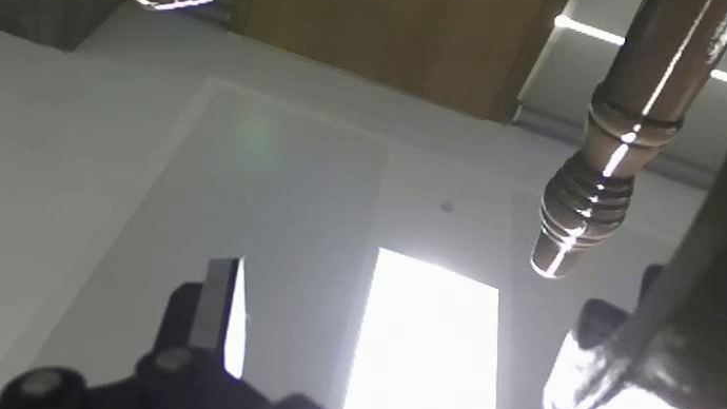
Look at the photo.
Distance from camera to the spot at column 191, row 170 minus distance to the spot at column 84, row 309: what is it? (Unit: metres) Leave out the unit. 0.3
which of the spot at column 118, row 84 and the spot at column 365, row 97 does the camera see from farther away spot at column 365, row 97
What's the distance from my viewpoint to the spot at column 366, row 290? (Unit: metres) Leave out the unit. 1.2
